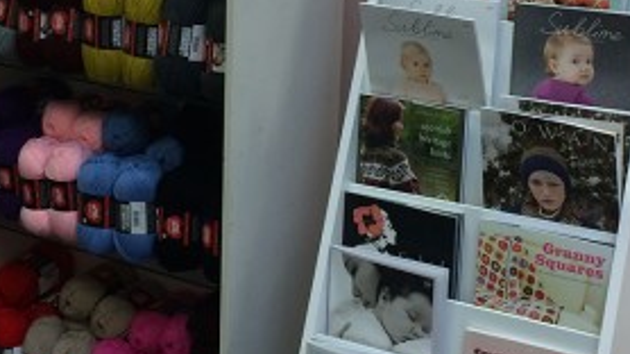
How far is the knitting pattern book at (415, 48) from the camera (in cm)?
184.5
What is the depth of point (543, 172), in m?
1.754
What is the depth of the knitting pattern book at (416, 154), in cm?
188.8
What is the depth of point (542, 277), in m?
1.769
